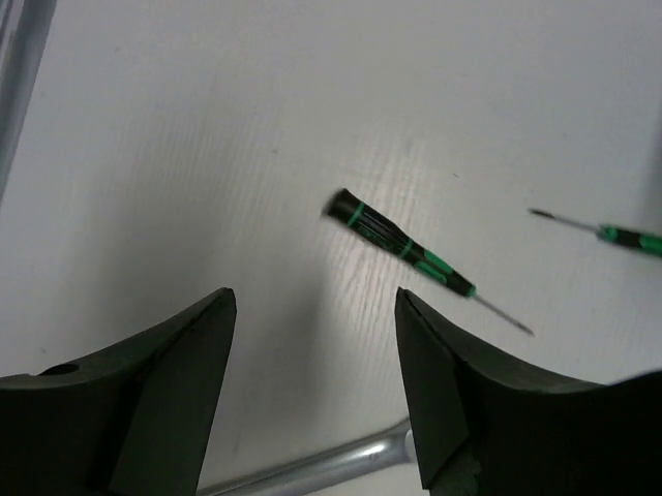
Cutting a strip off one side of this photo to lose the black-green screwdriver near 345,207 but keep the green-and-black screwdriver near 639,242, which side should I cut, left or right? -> Left.
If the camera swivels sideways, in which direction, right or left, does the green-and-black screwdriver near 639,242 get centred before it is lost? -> Right.
